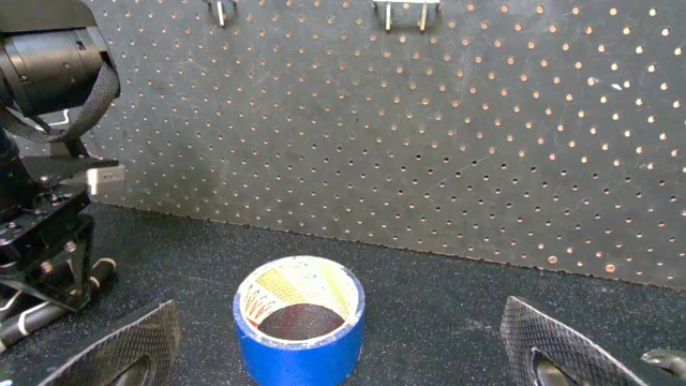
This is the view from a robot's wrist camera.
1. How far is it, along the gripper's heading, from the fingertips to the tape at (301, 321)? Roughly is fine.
0.13 m.
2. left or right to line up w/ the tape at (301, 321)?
Left.
